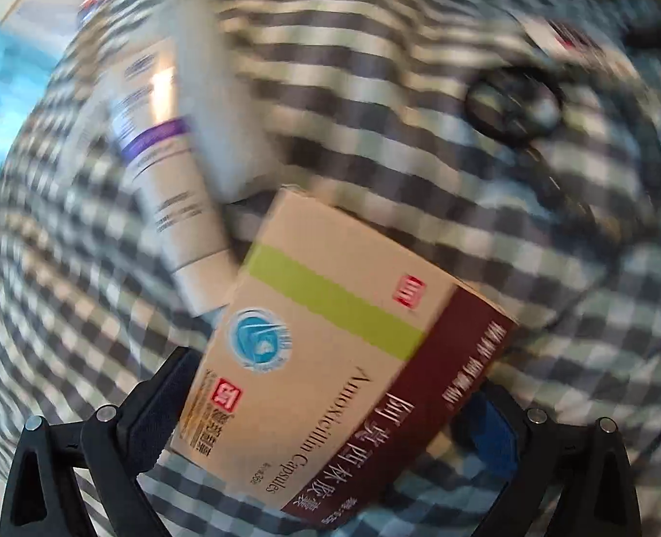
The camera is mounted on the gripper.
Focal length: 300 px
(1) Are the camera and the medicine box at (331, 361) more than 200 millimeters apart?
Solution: No.
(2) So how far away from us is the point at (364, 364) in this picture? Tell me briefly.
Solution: Estimated at 75 millimeters.
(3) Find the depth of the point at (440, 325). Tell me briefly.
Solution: Depth: 72 millimeters.
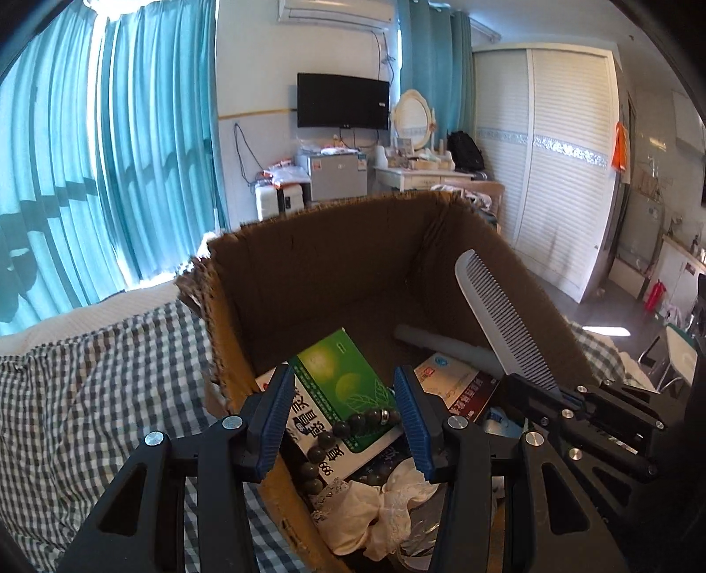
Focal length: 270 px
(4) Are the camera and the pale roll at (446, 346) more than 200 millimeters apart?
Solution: Yes.
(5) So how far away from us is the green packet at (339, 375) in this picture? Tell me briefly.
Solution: Estimated at 183 millimeters.
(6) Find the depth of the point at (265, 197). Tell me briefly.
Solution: Depth: 1481 millimeters.
